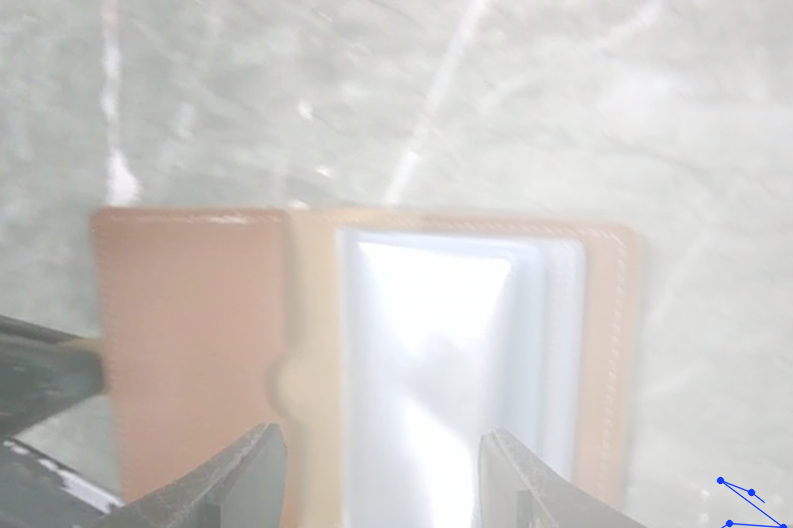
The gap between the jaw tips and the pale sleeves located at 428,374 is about 1.1 inches.
